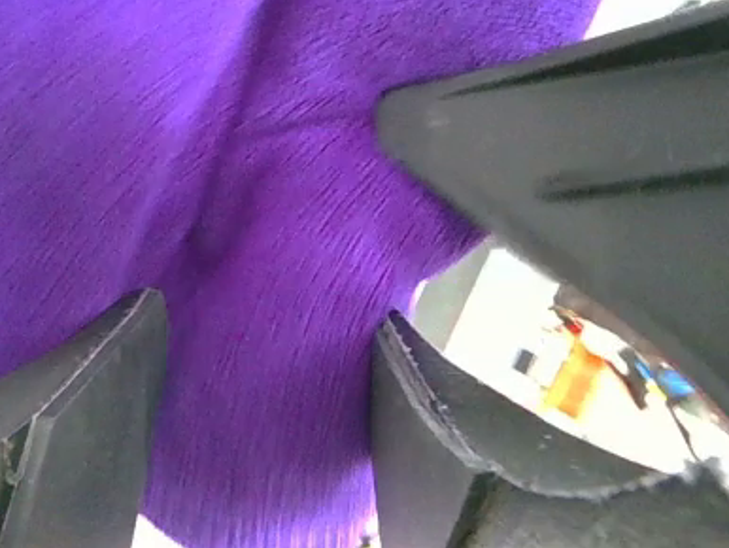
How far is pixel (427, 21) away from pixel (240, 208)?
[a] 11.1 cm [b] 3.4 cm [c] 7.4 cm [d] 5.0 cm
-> d
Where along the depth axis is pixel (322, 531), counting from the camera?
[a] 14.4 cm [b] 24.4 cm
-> a
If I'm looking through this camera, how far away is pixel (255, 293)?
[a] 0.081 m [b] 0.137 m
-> b
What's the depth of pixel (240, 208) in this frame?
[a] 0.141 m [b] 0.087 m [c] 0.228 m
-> a
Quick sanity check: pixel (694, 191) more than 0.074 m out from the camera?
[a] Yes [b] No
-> a
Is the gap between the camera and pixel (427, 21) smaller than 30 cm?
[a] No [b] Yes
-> b
